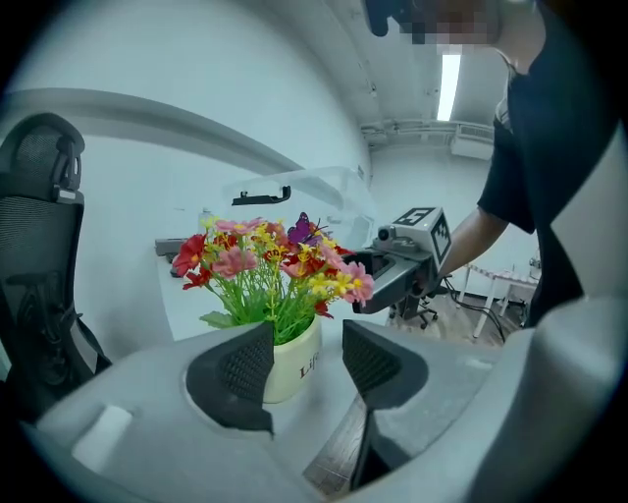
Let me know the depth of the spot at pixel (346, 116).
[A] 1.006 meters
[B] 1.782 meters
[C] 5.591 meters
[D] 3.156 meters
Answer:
B
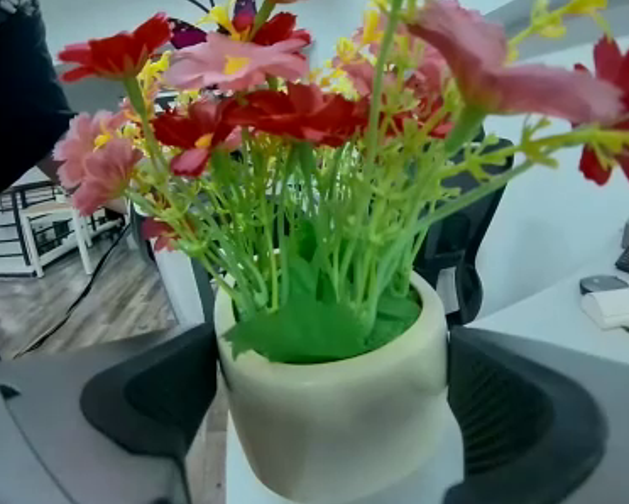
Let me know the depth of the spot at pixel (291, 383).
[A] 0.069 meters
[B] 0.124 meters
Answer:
A
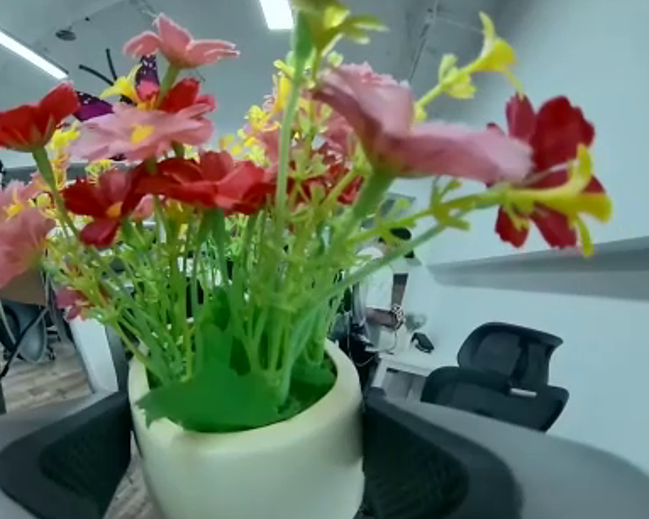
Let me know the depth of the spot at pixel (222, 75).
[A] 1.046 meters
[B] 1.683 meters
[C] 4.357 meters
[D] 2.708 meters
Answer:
D
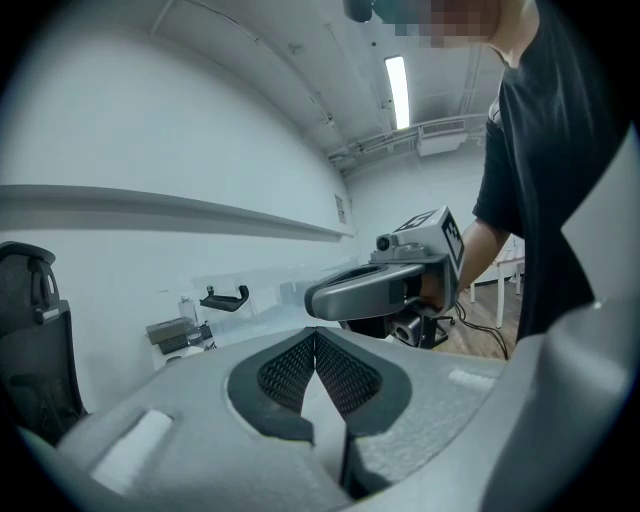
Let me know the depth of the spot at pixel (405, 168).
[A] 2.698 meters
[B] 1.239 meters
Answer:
A
